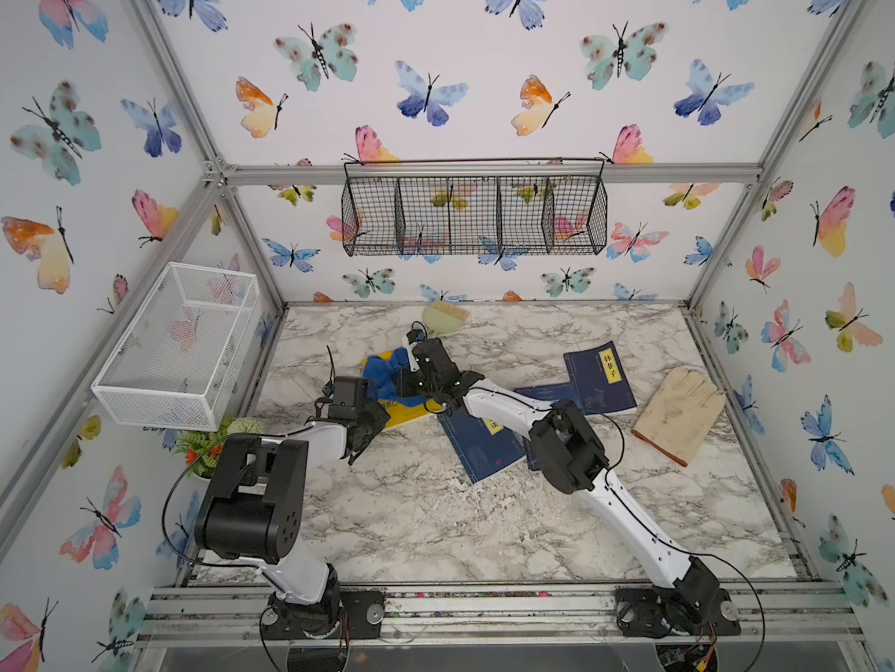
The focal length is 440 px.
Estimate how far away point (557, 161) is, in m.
0.958
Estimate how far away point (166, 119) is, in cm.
82.1
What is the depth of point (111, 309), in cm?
70.8
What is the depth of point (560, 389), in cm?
103.9
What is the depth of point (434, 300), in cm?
124.1
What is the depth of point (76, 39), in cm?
63.9
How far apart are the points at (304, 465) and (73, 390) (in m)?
0.348
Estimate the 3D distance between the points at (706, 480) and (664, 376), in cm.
26.1
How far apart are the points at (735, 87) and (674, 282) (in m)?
0.500
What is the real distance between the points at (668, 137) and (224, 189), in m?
0.957
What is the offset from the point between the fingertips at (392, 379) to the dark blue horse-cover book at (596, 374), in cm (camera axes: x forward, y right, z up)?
2.3, 49.7, 1.1
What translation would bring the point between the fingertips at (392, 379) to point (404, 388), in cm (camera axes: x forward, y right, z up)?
-9.7, 4.1, -1.1
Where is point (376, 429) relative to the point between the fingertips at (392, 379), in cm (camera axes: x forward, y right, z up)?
-16.3, -0.7, -8.7
